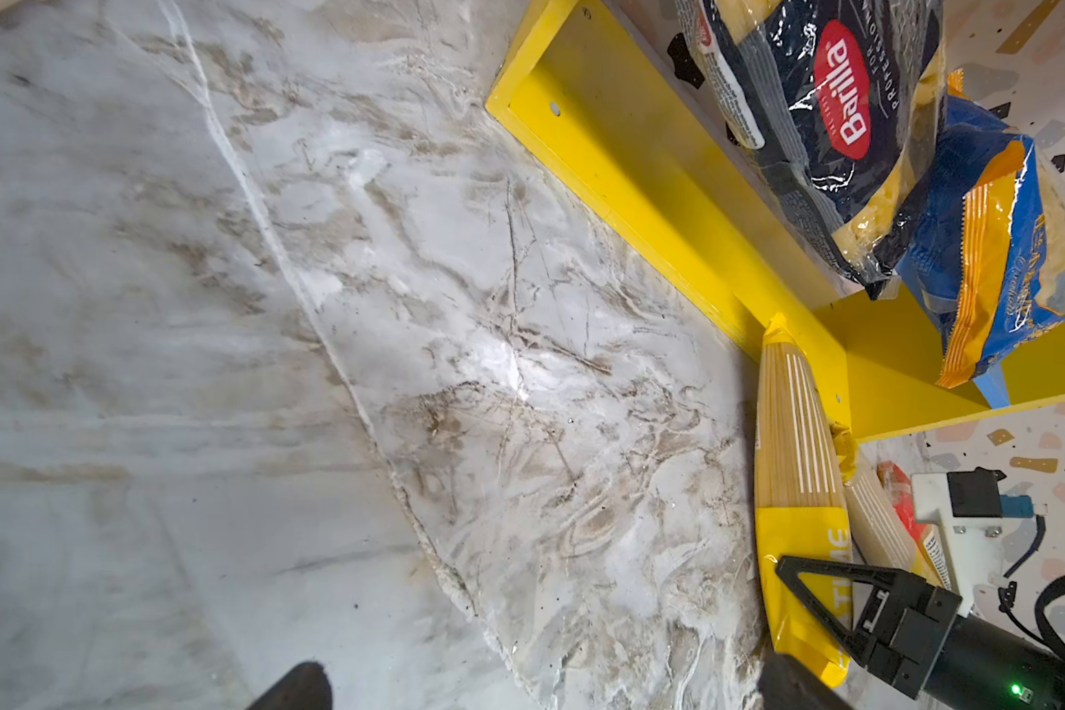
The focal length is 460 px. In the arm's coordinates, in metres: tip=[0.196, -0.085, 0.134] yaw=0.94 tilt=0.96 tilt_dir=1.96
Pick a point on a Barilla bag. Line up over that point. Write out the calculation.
Barilla bag: pixel (825, 71)
Going straight down, the gripper lands at: (354, 640)
Offset right in the picture ≈ 0.128 m
Offset up in the picture ≈ 0.222 m
Picture right, in the arm's axes = (cos(yaw), sin(yaw)) = (cos(0.94), sin(0.94)) = (0.590, 0.808)
Picture up, in the arm's axes = (-sin(yaw), cos(yaw)) = (-0.808, 0.590)
Move = offset right · picture right + offset up · picture up = 0.128 · (0.590, 0.808) + 0.222 · (-0.808, 0.590) = (-0.104, 0.234) m
Target = tip + move = (0.196, -0.085) + (-0.104, 0.234) = (0.092, 0.149) m
Distance to move = √((-0.104)² + 0.234²) = 0.256 m
Lined up before moving (within 0.02 m)? 0.256 ≥ 0.02, so no
